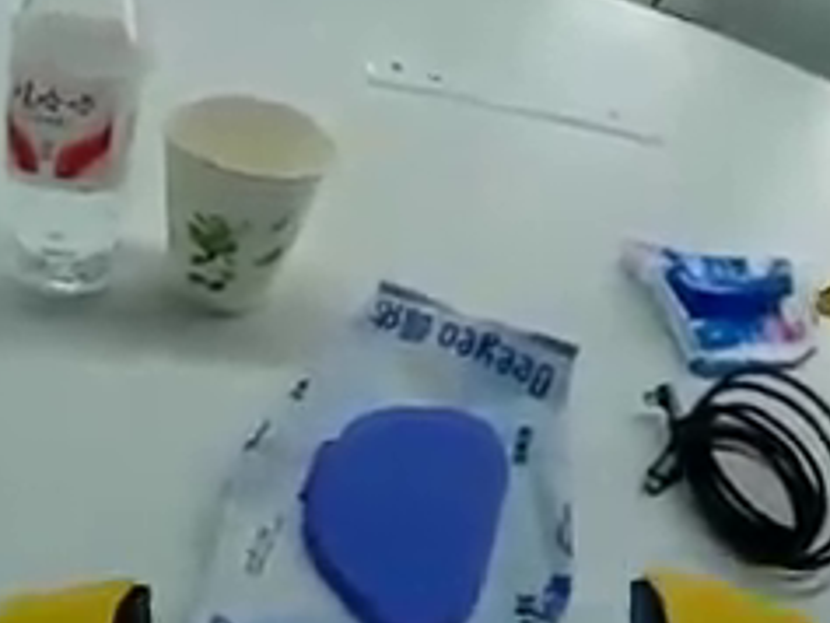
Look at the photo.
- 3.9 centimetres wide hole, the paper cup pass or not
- nope
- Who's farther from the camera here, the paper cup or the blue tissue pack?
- the blue tissue pack
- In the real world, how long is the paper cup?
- ~9.0 centimetres
